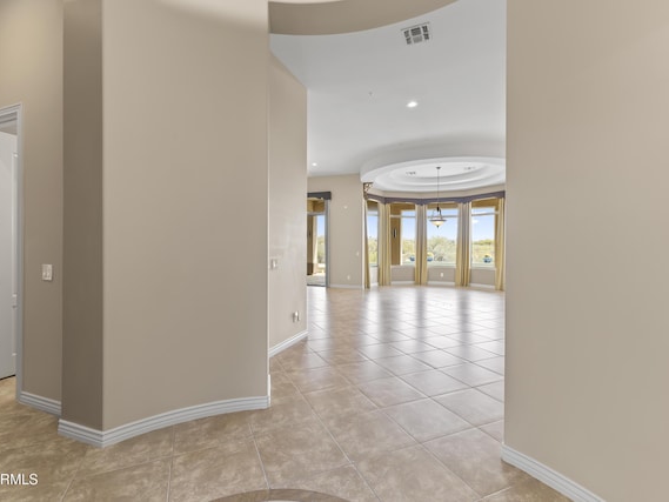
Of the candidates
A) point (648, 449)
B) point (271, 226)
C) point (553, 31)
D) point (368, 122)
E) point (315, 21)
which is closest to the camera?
point (648, 449)

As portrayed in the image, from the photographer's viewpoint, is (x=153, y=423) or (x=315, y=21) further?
(x=315, y=21)

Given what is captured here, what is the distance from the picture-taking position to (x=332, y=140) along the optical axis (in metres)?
6.91

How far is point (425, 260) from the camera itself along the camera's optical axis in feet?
38.0

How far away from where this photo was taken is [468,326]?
5.42 metres

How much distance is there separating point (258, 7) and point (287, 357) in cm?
337

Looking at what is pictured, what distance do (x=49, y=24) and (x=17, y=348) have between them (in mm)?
2556

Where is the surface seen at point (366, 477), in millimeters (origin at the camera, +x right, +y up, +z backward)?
(176, -1256, -1810)

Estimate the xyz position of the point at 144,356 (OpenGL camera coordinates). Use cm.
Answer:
(-131, -73, -222)

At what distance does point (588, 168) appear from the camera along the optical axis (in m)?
1.60

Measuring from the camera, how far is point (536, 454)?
183cm

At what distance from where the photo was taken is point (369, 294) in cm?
904

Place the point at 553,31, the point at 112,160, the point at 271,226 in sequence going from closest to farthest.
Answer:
1. the point at 553,31
2. the point at 112,160
3. the point at 271,226

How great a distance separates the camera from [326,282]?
405 inches

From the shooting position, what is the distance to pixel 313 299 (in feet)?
26.9

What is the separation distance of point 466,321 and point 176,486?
5152 mm

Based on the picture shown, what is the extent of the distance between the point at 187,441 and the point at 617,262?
103 inches

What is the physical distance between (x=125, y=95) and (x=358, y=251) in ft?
27.0

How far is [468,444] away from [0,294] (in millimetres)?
4187

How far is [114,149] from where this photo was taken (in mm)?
2082

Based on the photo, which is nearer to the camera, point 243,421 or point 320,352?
point 243,421

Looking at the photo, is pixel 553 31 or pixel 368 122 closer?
pixel 553 31

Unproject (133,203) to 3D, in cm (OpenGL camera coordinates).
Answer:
(-134, 31, -216)
